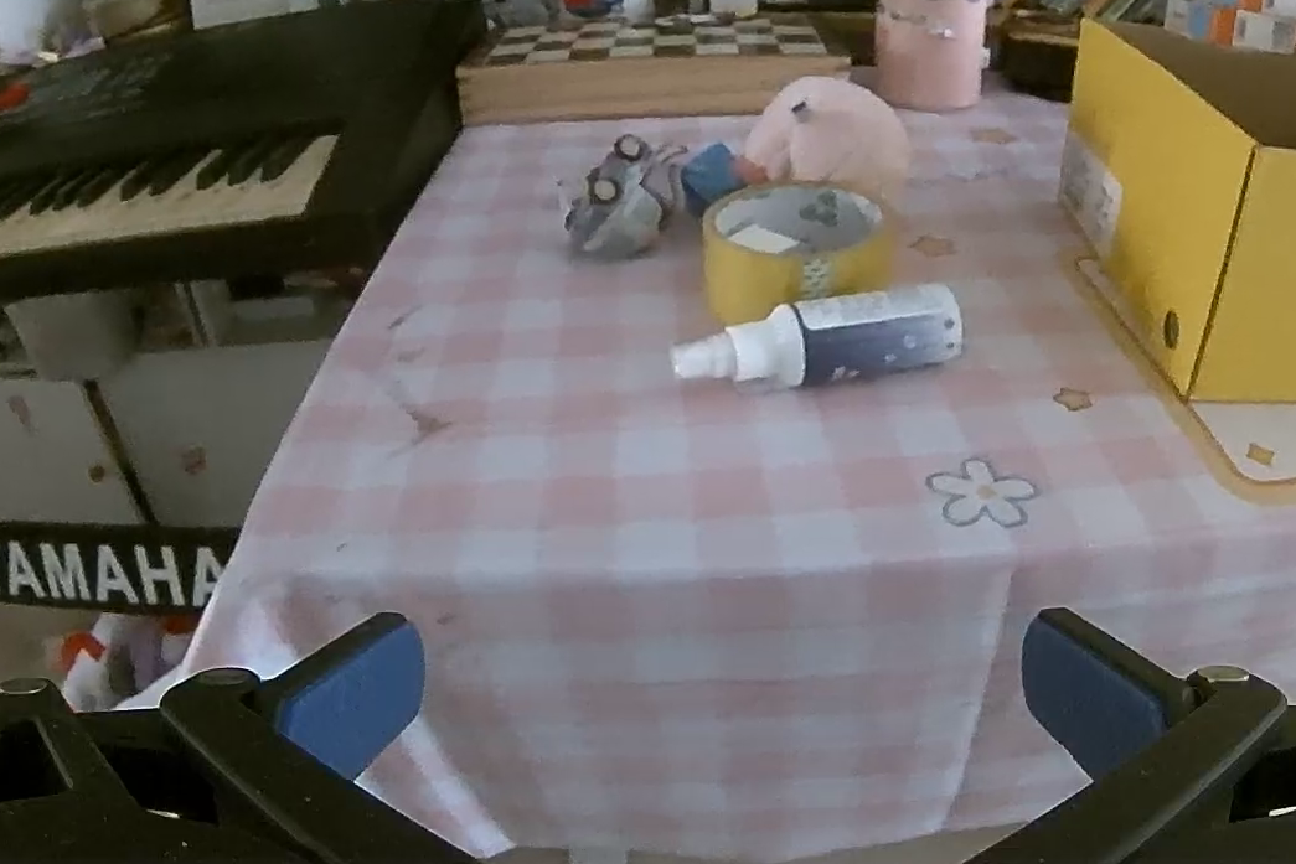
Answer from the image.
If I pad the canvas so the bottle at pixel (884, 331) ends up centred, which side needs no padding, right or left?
Left
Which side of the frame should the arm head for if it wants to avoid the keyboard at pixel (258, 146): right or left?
Right
